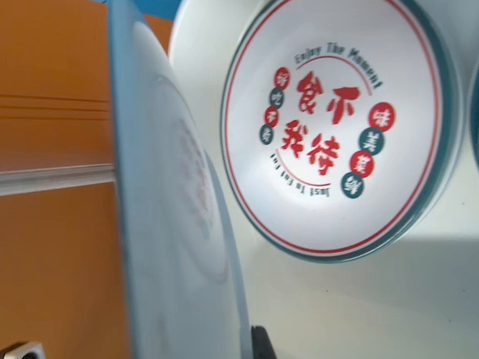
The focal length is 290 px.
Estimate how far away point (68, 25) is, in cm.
28.4
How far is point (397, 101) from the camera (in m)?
0.18
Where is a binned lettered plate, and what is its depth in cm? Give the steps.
Pixel: (342, 112)
Opposite edges: (226, 170), (450, 58)
Size in the image = sqrt((450 - 226)^2 + (170 - 58)^2) = 250 px
Real size ≈ 20.0 cm
Distance from the camera = focal length * real size / size in the image = 290 * 20.0 / 250 = 23.2 cm
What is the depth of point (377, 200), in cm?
19.4
